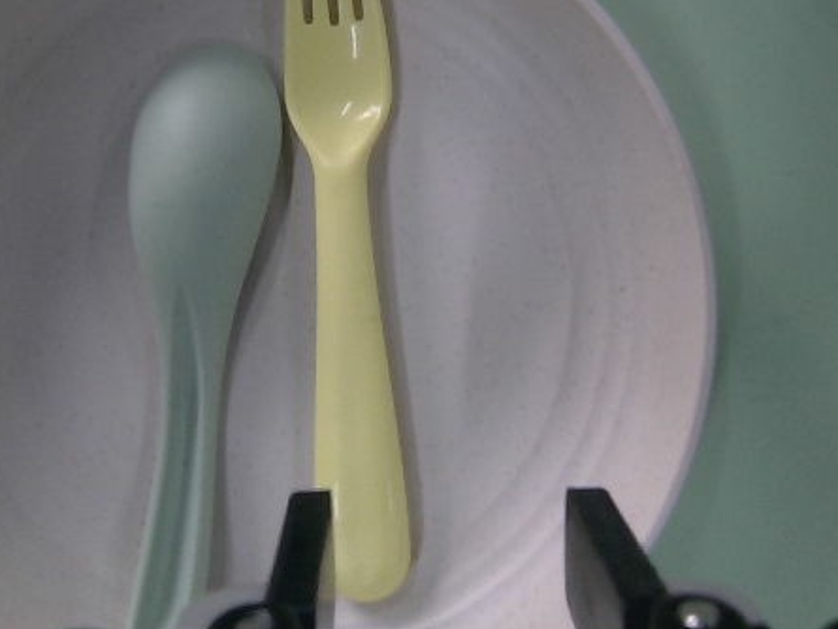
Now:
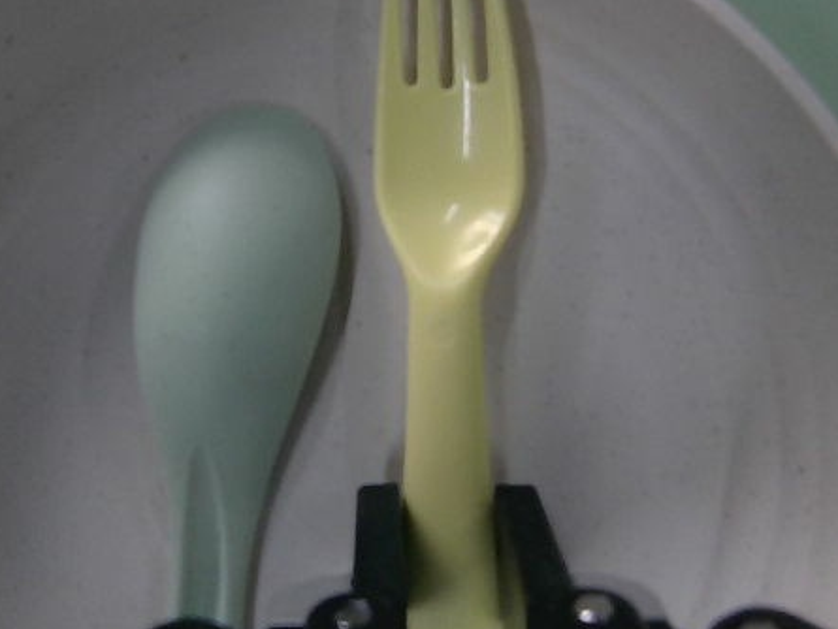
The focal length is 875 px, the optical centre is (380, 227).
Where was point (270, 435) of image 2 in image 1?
[233, 289]
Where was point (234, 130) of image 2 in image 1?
[199, 60]
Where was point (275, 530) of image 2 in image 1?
[241, 366]
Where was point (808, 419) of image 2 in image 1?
[623, 250]
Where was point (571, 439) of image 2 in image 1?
[459, 283]
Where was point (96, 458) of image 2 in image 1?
[101, 318]
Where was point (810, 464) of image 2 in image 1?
[627, 283]
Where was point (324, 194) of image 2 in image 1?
[268, 106]
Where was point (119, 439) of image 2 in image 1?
[118, 303]
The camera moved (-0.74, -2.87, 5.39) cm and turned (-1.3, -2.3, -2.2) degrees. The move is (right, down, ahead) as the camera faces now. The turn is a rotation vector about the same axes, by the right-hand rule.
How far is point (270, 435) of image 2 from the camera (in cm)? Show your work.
Match in image 1: (233, 289)
Lens distortion: small
With the camera's turn undone = (233, 289) rotated by (1.3, 2.3, 2.2) degrees = (267, 264)
Shift in y = 264 - 435 = -171 px
Pixels from centre = 264 - 227 = 37 px
Depth = (focal length * move down - pixels from centre * move ahead) / shift = (875 * (-2.87) - 37 * 5.39) / (-171) = (-2511.25 - 199.43) / (-171) = -2710.68 / (-171) = 15.9 cm
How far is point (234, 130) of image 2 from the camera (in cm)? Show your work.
Match in image 1: (199, 60)
Lens distortion: small
With the camera's turn undone = (199, 60) rotated by (1.3, 2.3, 2.2) degrees = (241, 34)
Shift in y = 34 - 130 = -96 px
Pixels from centre = 34 - 227 = -193 px
Depth = (focal length * move down - pixels from centre * move ahead) / shift = (875 * (-2.87) - (-193) * 5.39) / (-96) = (-2511.25 - (-1040.27)) / (-96) = -1470.98 / (-96) = 15.3 cm
